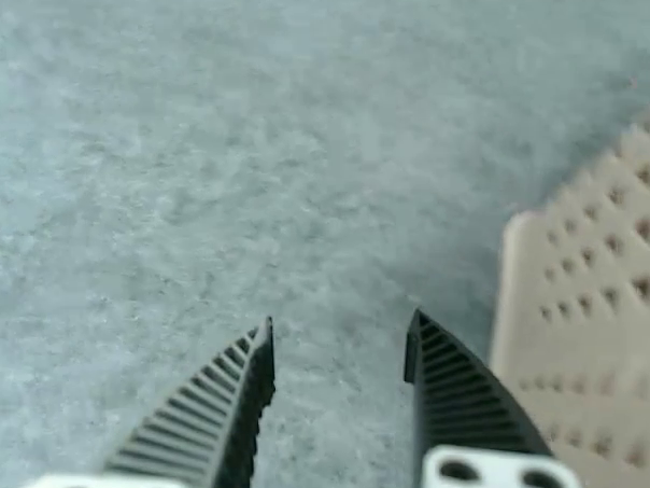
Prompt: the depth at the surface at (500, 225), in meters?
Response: Somewhere near 0.225 meters.

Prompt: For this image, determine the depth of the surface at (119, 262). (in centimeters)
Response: Its depth is about 22.0 centimeters.

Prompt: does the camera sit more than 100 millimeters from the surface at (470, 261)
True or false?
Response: True.

